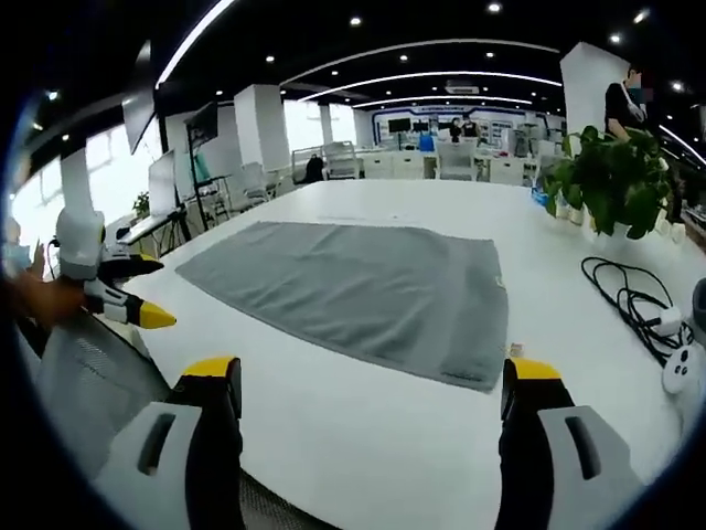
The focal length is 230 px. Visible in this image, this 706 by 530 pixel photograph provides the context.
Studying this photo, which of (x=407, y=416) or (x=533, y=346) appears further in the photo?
(x=533, y=346)

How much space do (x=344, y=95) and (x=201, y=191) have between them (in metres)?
5.550

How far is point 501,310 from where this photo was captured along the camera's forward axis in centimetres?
26.5

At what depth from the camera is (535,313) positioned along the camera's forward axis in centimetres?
24.6

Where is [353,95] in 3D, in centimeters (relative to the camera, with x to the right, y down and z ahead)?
(-34.2, -484.8, 571.7)

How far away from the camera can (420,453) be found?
13.5 cm

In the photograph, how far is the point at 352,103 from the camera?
19.744ft

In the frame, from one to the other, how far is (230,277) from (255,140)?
448.9 cm

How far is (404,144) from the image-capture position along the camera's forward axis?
18.665 ft

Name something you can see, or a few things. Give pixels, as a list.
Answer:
- grey mesh chair (77,387)
- white controller (682,370)
- black cable (630,305)

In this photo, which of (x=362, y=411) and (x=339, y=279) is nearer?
(x=362, y=411)

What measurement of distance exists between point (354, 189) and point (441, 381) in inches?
36.83

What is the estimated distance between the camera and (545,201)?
61.2 centimetres

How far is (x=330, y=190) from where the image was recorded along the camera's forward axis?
1.061m

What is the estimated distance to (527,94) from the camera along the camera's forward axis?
415.4 cm

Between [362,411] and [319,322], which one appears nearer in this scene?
[362,411]

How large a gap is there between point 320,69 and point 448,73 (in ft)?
8.945

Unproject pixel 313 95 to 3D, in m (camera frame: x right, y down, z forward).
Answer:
(-1.357, -4.334, 5.000)
